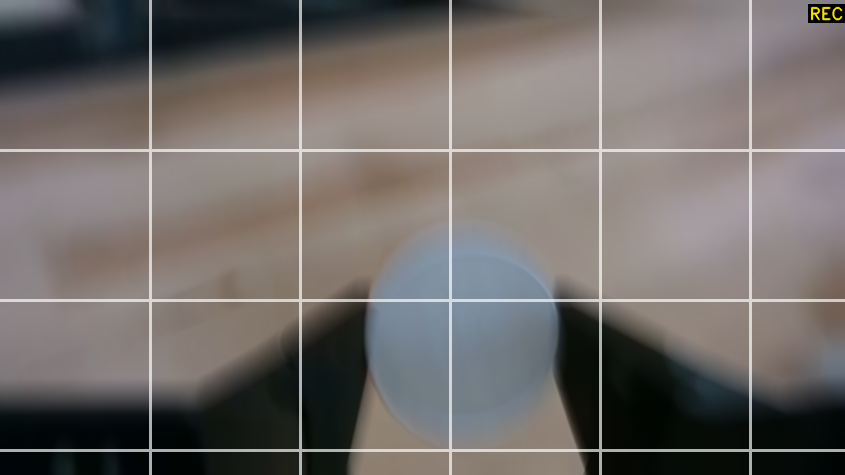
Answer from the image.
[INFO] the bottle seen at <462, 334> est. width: 4.2 cm
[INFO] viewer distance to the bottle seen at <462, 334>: 9.5 cm
